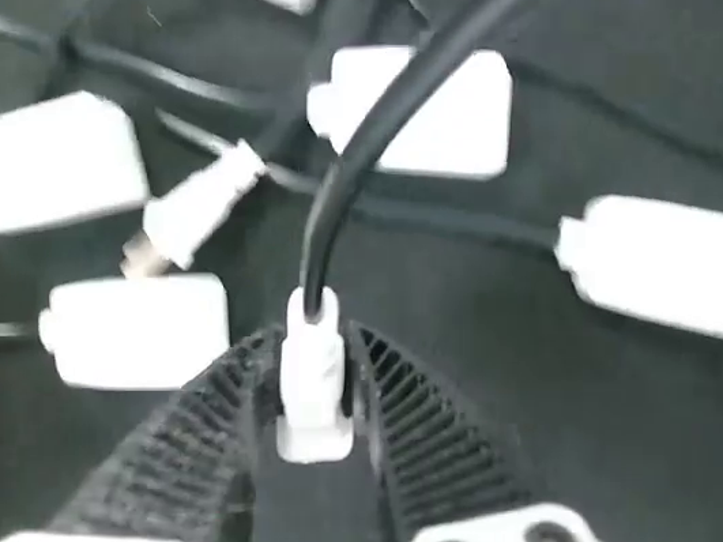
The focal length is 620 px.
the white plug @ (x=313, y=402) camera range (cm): 12.0
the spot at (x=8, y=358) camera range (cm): 21.2
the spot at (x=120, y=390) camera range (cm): 21.0
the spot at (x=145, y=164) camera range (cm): 20.4
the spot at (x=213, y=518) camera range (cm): 8.2
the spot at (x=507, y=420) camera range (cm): 20.4
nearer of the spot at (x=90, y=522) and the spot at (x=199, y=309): spot at (x=90, y=522)
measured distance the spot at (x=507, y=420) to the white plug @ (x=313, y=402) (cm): 10.4
